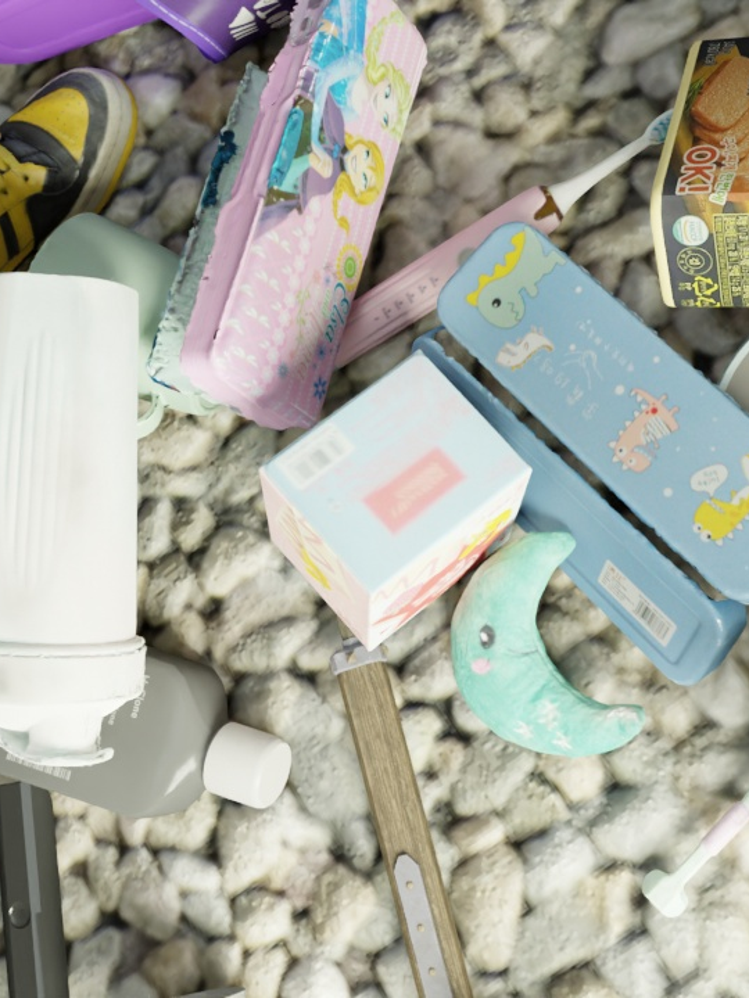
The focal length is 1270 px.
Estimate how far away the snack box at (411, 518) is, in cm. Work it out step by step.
Edges: (299, 571), (482, 414)
True size ~ 11.1 cm
Apparent size = sqrt((482 - 299)**2 + (571 - 414)**2) = 241 px
Depth = focal length * true size / apparent size = 1270 * 11.1 / 241 = 58.5 cm
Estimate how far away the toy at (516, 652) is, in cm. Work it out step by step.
Edges: (505, 544), (590, 756)
True size ~ 10.6 cm
Apparent size = sqrt((590 - 505)**2 + (756 - 544)**2) = 228 px
Depth = focal length * true size / apparent size = 1270 * 10.6 / 228 = 59.0 cm
